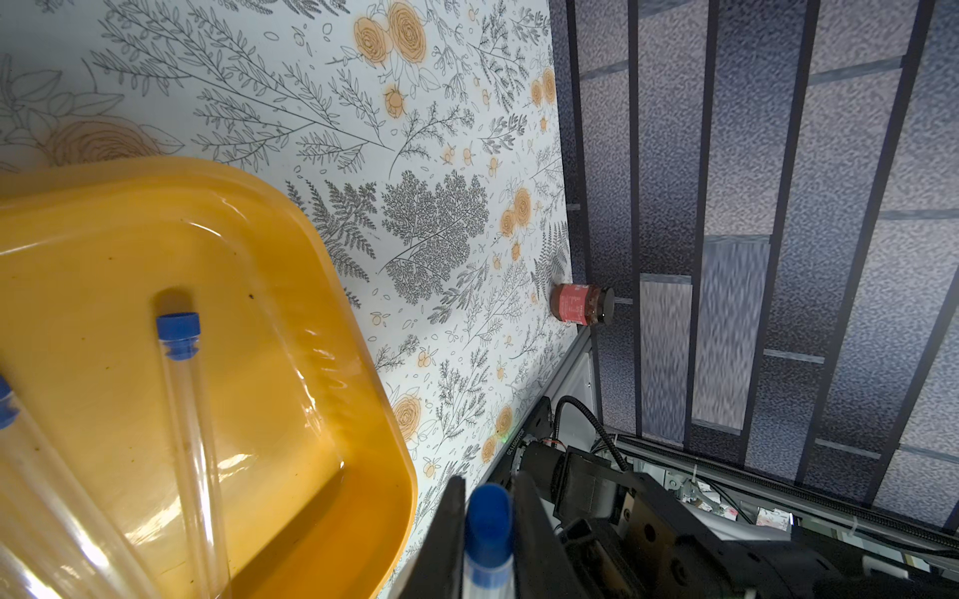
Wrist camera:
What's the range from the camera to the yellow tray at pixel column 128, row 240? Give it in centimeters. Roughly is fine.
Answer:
about 15 cm
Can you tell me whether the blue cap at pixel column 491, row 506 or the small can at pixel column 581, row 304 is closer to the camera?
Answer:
the blue cap
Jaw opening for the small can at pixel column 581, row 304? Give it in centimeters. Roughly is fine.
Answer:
about 5 cm
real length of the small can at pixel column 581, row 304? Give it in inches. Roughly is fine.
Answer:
about 4 in
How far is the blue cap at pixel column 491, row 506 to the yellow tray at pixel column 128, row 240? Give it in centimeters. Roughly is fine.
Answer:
about 19 cm
